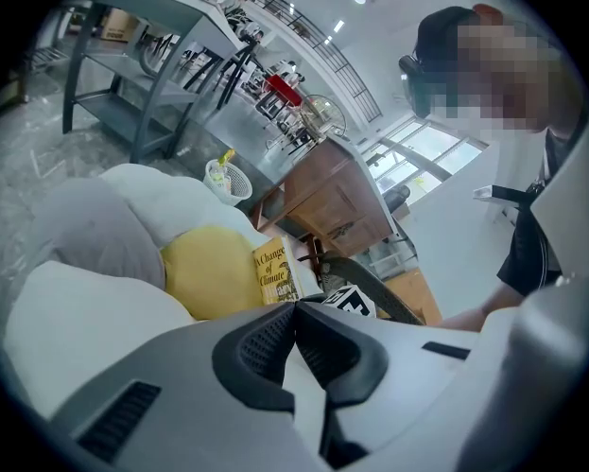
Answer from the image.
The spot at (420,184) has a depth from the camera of 3.0 m.
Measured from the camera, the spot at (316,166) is 0.6 m away.
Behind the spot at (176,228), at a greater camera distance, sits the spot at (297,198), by 0.2 m.
